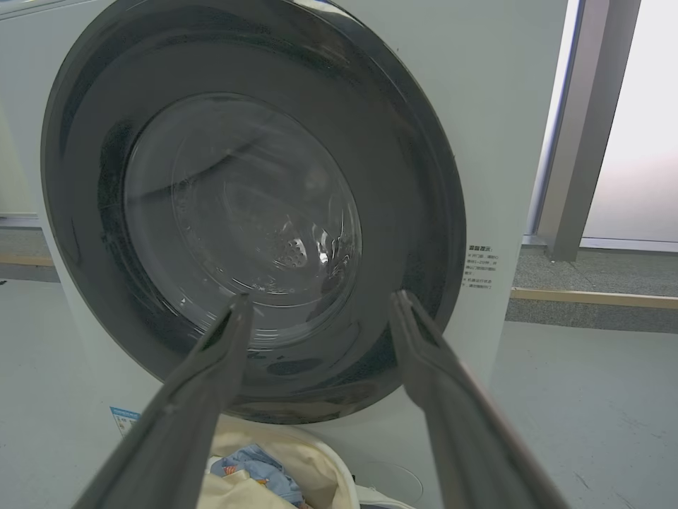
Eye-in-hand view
What is the distance between the camera and the door at pixel (x=252, y=211) in cm? Reply in plain English.
Close to 41.3 cm.
how far the door at pixel (x=252, y=211) from the point at (x=272, y=102)
Answer in cm. Reply in plain English.
It's about 13.7 cm.
For this image, determine the depth of the point at (x=276, y=88). Answer in cm. Reply in plain English.
It's roughly 30.9 cm from the lens.
Estimate the camera's range to the point at (x=596, y=267). Answer in cm. Reply in plain English.
Somewhere near 118.4 cm.
Which is farther out, the point at (x=616, y=327) or the point at (x=129, y=51)? Reply in plain English.
That's the point at (x=616, y=327).
